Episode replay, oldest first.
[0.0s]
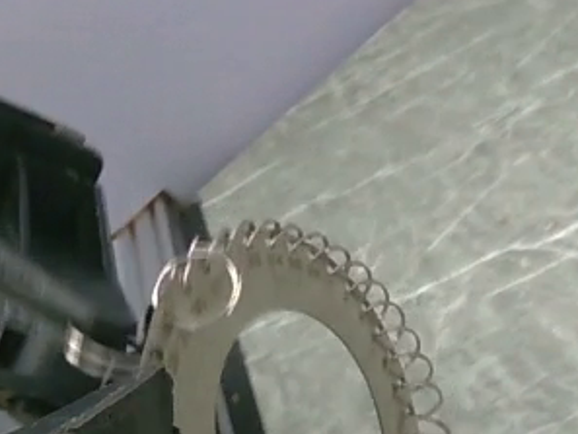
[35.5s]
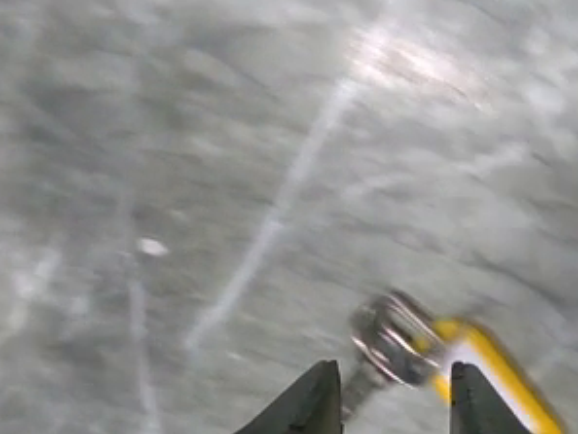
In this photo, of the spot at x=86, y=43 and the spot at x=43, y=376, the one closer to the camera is the spot at x=86, y=43.
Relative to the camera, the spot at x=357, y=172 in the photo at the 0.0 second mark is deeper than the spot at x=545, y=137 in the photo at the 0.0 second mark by 12 cm.
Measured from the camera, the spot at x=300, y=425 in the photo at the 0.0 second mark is 52 cm away.
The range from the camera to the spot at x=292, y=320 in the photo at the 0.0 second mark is 59 cm.
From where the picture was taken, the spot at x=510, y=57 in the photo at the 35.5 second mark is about 15 cm away.
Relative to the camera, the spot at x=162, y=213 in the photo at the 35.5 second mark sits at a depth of 21 cm.
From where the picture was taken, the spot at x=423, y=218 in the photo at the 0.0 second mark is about 56 cm away.
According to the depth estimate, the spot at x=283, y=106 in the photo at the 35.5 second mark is 18 cm from the camera.
